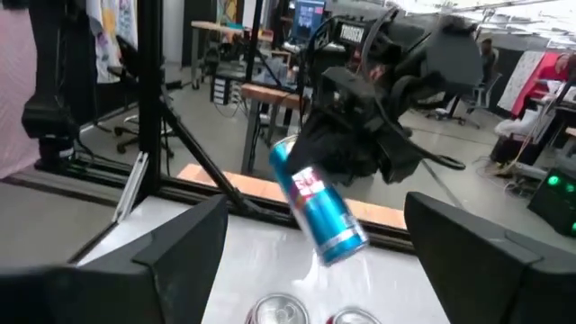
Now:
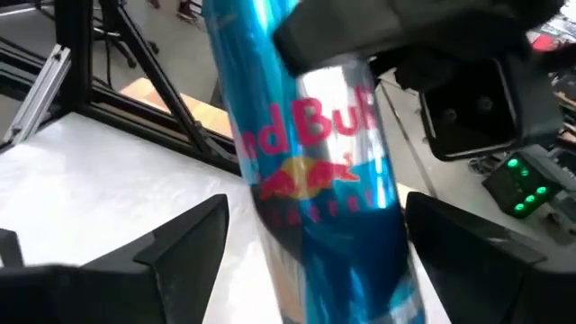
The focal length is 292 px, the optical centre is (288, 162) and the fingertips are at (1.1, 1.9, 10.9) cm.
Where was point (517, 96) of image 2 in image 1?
[387, 155]
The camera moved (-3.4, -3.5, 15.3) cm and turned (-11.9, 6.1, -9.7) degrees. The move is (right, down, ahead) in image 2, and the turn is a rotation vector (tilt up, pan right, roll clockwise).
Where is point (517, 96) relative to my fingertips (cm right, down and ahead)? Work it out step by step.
Match in image 1: (387, 155)
Lens distortion: small
With the camera's turn undone = (387, 155) rotated by (11.9, -6.1, 9.7) degrees = (360, 109)
Disparity in x = 360 - 517 = -157 px
Pixels from centre = 360 - 288 = 72 px
Depth = (focal length · move right - pixels from centre · move ahead) / disparity = (292 · (-3.4) - 72 · 15.3) / (-157) = (-992.8 - 1101.6) / (-157) = -2094.4 / (-157) = 13.3 cm
Right of the camera ≈ 10.6 cm
Down from the camera ≈ -3.0 cm
Offset = (right, down, depth) - fingertips = (10.6, -3.0, 13.3) - (1.1, 1.9, 10.9) = (9.5, -4.9, 2.4) cm
Between the fingers? no
